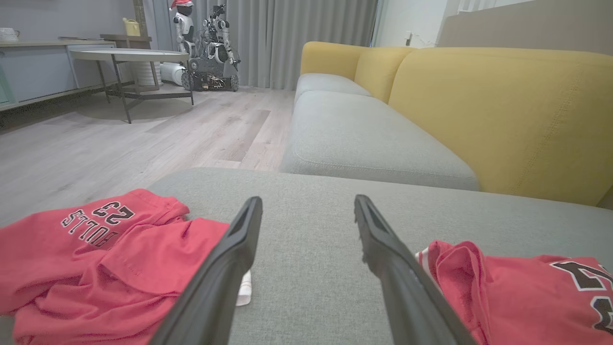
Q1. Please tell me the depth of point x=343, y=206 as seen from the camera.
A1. 37.0 cm

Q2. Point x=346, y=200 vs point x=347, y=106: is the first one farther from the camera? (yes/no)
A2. no

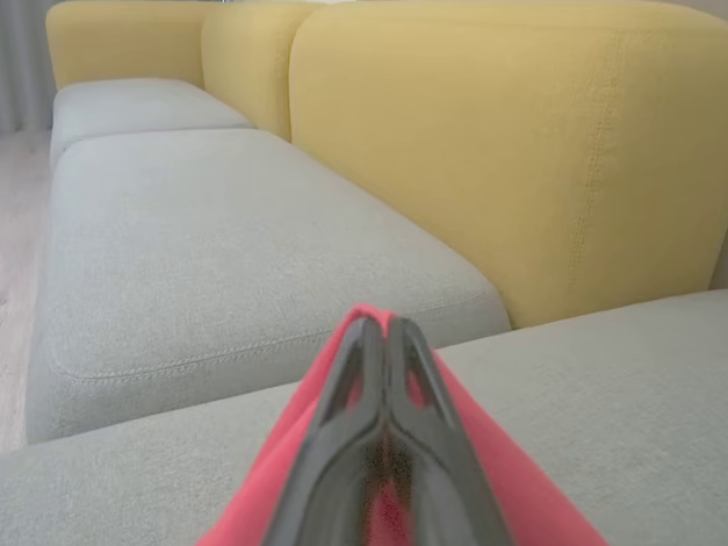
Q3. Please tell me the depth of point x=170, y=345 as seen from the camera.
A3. 58.5 cm

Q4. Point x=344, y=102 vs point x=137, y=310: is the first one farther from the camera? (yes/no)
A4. yes

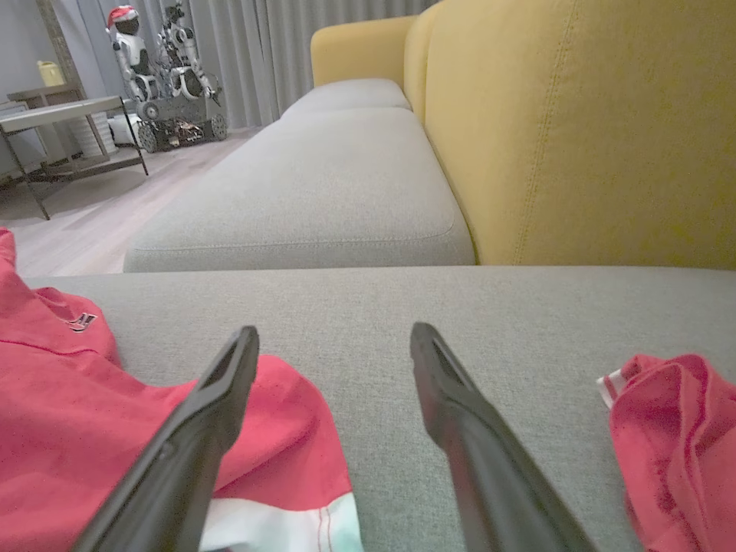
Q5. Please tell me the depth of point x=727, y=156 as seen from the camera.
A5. 41.0 cm

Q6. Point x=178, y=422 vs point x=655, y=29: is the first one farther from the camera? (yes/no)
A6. no

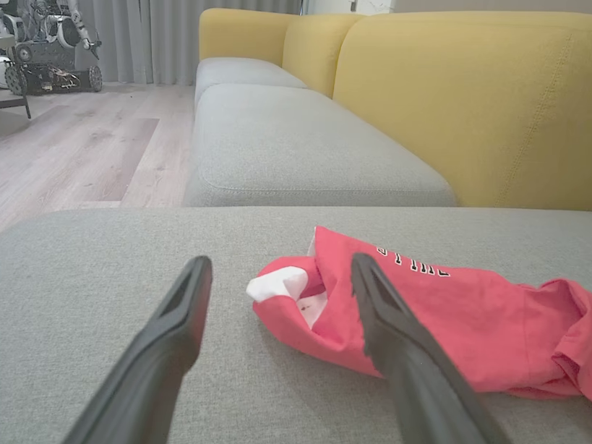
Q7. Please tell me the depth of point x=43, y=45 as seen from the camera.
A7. 264.6 cm

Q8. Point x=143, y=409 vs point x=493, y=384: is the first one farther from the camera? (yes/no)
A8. no

